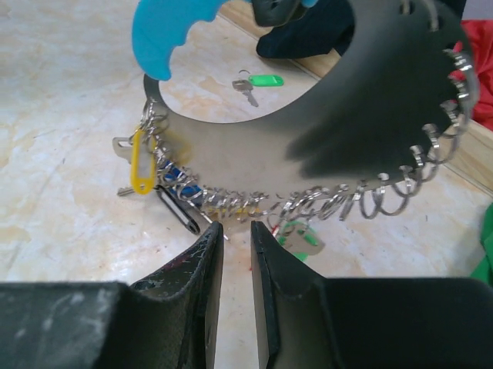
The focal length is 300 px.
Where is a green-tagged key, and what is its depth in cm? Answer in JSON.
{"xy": [260, 80], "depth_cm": 39.2}
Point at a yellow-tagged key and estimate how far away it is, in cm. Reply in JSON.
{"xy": [142, 168], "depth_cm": 19.8}
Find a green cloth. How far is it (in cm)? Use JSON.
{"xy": [483, 273], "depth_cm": 22.5}
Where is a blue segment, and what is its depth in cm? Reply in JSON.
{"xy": [163, 22], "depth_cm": 14.0}
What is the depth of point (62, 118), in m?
0.29
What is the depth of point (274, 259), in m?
0.10
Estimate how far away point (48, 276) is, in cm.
19.7
